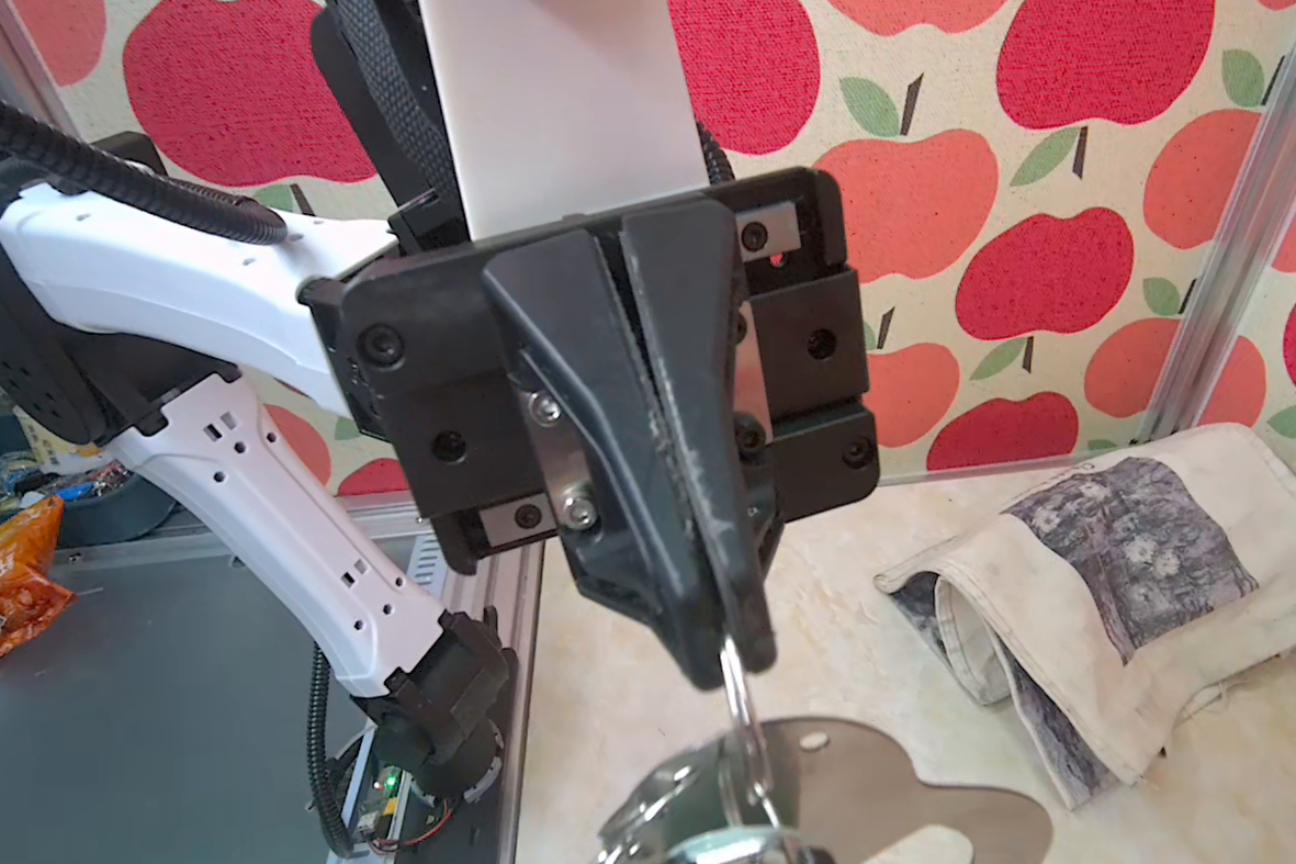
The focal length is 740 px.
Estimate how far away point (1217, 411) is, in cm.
80.8
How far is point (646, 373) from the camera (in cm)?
10.2
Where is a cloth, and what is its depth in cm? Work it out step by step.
Location: (1165, 568)
Edges: (977, 699), (1293, 475)
Span in pixels = √((1293 − 977)² + (699 − 475)²) = 387 px
Real span ≈ 34.8 cm
Depth = focal length × real span ÷ span in pixels = 740 × 34.8 ÷ 387 = 66.5 cm
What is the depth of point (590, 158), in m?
0.126
